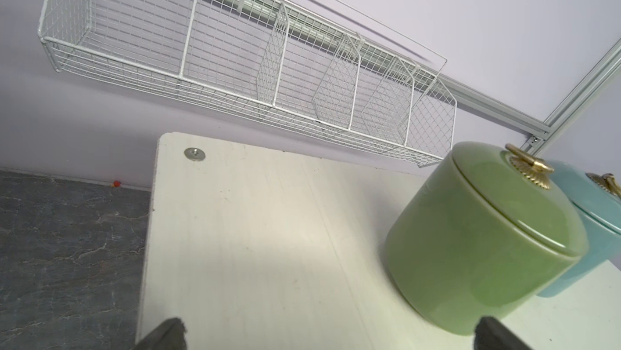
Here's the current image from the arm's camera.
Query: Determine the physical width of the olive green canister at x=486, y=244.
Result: Probably around 9.5 centimeters.
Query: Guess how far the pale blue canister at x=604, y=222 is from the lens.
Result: 19.1 centimeters.
